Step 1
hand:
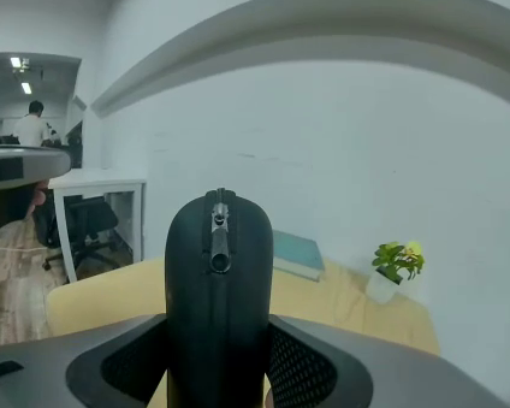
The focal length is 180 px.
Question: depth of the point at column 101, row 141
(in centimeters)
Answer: 175.3 centimetres

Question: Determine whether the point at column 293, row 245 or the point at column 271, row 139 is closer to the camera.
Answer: The point at column 293, row 245

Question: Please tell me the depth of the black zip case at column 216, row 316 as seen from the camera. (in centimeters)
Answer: 7.9 centimetres

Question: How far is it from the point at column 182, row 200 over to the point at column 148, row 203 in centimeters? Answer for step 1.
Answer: 42.8 centimetres

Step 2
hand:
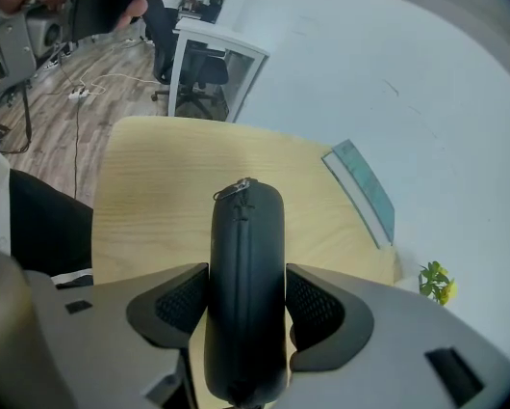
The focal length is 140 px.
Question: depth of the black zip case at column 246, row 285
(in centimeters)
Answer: 7.7 centimetres

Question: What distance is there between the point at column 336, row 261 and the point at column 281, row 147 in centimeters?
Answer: 21.1 centimetres

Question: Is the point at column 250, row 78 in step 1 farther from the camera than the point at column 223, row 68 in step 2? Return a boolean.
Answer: False

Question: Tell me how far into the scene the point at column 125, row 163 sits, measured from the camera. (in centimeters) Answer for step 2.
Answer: 12.1 centimetres

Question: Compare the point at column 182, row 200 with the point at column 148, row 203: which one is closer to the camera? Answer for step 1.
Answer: The point at column 182, row 200

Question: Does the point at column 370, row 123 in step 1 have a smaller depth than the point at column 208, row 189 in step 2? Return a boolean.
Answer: False

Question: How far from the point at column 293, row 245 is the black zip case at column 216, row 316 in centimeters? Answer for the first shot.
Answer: 44.4 centimetres

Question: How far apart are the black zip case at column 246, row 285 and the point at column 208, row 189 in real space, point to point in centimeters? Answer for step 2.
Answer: 11.1 centimetres

